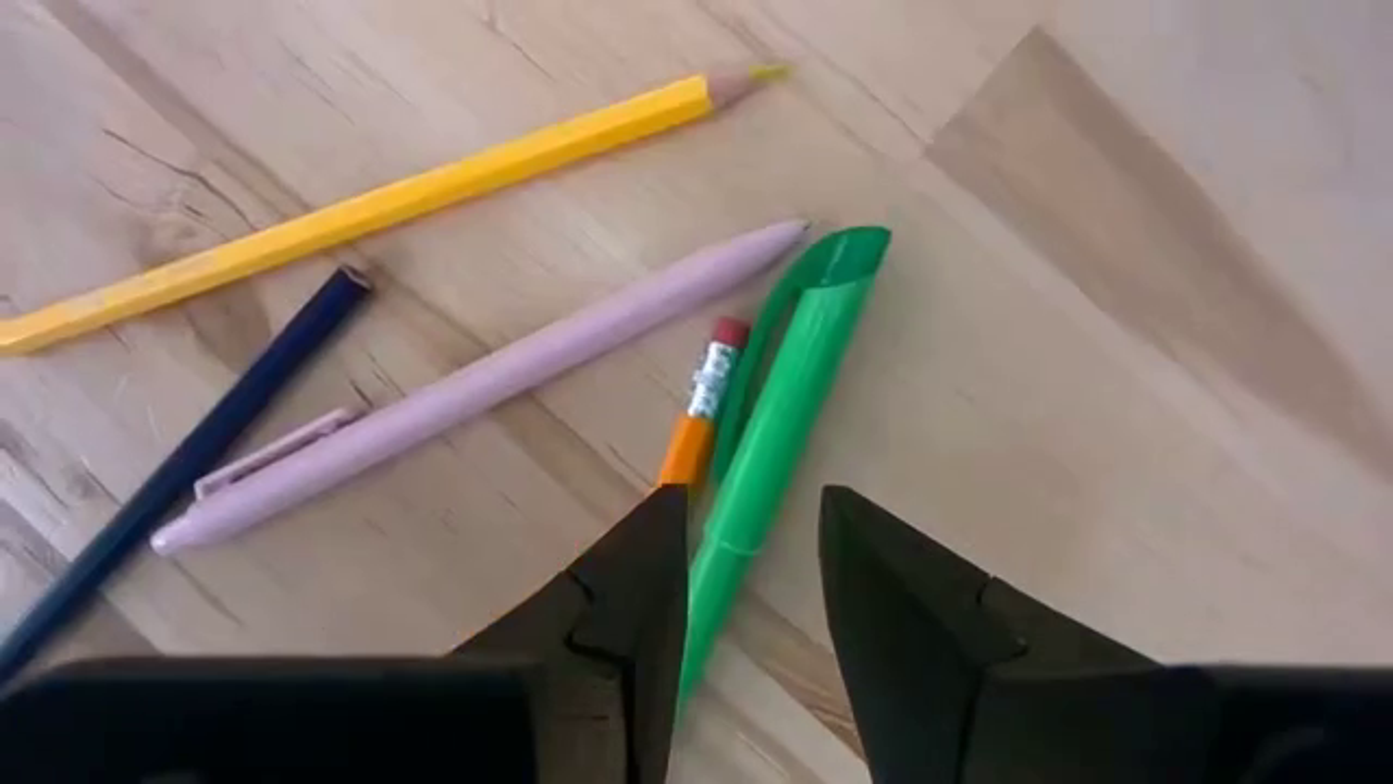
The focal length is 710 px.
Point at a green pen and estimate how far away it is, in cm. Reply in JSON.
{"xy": [823, 286], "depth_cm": 12.8}
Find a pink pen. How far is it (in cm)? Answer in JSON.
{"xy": [344, 443], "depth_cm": 14.5}
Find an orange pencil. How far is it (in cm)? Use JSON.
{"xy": [693, 434], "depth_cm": 13.7}
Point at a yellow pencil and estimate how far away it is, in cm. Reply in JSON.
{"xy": [693, 96], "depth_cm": 13.5}
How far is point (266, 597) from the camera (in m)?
0.15
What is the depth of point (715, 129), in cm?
14.0
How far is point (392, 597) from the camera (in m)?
0.15
